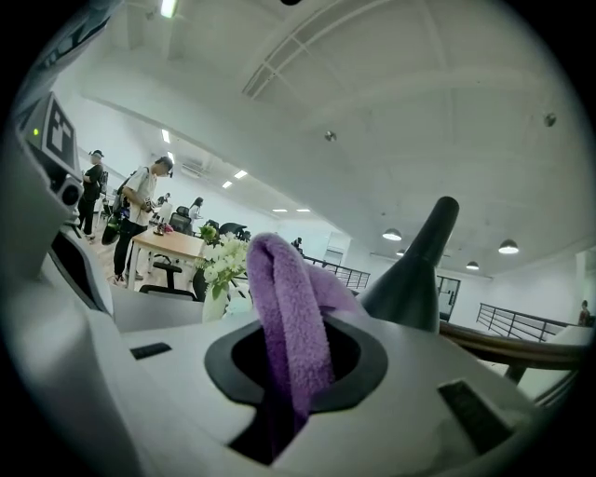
- lamp (x, y): (413,269)
- pixel (354,235) distance from viewpoint: 4.6m.
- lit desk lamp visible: No.
- viewer distance to pixel (381,187): 3.1m.
